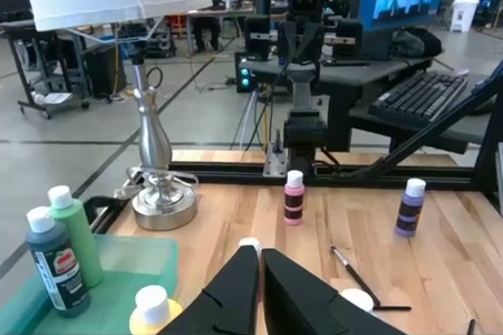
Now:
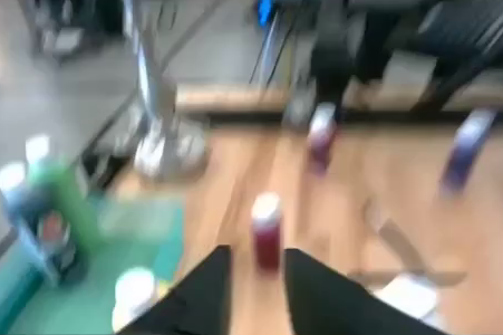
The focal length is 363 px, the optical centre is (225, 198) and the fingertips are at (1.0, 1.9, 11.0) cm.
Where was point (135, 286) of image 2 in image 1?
[149, 298]
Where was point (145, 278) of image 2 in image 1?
[161, 292]
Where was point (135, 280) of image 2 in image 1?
[152, 294]
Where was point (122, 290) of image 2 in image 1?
[138, 302]
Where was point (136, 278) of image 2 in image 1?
[153, 292]
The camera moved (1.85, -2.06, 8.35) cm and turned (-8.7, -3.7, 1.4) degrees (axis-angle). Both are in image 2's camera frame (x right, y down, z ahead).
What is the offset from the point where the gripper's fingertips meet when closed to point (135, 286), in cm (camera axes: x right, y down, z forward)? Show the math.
Same point in image 1: (149, 298)
Lens distortion: small
Without the rotation = (149, 298) rotated by (8.7, 3.7, -1.4) degrees = (177, 241)
Parallax in y = 241 - 286 = -45 px
Pixels from centre = 241 - 198 = 43 px
Depth = (focal length · move down - pixels from centre · move ahead) / parallax = (363 · (-2.06) - 43 · 8.35) / (-45) = (-747.78 - 359.05) / (-45) = -1106.83 / (-45) = 24.6 cm
Right of the camera = (x - centre x) · depth / focal length = (135 - 225) · 24.6 / 363 = -6.1 cm
Down from the camera = (y - centre y) · depth / focal length = (286 - 198) · 24.6 / 363 = 6.0 cm
From the fingertips = (right, down, depth) - fingertips = (-6.1, 6.0, 24.6) - (1.0, 1.9, 11.0) = (-7.1, 4.1, 13.6) cm
Is that point where the fingertips would close? no
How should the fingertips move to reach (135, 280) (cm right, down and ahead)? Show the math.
Same point in image 1: (152, 294)
Lens distortion: small
Without the rotation = (152, 294) rotated by (8.7, 3.7, -1.4) degrees = (179, 238)
Parallax in x = 179 - 135 = 44 px
Pixels from centre = 179 - 225 = -46 px
Depth = (focal length · move right - pixels from centre · move ahead) / parallax = (363 · 1.85 - (-46) · 8.35) / 44 = (671.55 - (-384.1)) / 44 = 1055.65 / 44 = 24.0 cm
Right of the camera = (x - centre x) · depth / focal length = (135 - 225) · 24.0 / 363 = -6.0 cm
Down from the camera = (y - centre y) · depth / focal length = (280 - 198) · 24.0 / 363 = 5.4 cm
From the fingertips = (right, down, depth) - fingertips = (-6.0, 5.4, 24.0) - (1.0, 1.9, 11.0) = (-7.0, 3.5, 13.0) cm
Is that point where the fingertips would close? no
